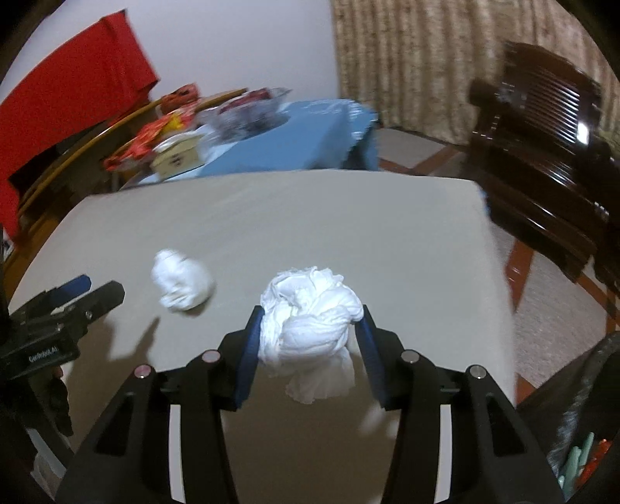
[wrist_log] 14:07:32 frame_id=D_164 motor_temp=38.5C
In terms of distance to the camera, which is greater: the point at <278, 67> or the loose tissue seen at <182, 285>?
The point at <278, 67>

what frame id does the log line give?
the frame id is D_164.

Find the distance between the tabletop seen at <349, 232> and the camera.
9.2 inches

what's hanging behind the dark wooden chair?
a patterned beige curtain

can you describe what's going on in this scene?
a black gripper is over a pale table with a crumpled white wad between its fingers, and another white wad sits further back on the table. part of a second black gripper shows at the left edge. behind the table there's a blue-covered surface with packets and a container, some red fabric, a curtain and a dark wooden chair.

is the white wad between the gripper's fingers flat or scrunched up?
it's scrunched up into a loose ball.

